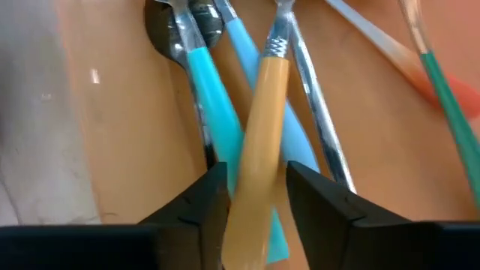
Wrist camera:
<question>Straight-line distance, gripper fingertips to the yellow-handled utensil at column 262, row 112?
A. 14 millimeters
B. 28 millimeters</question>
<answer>B.</answer>
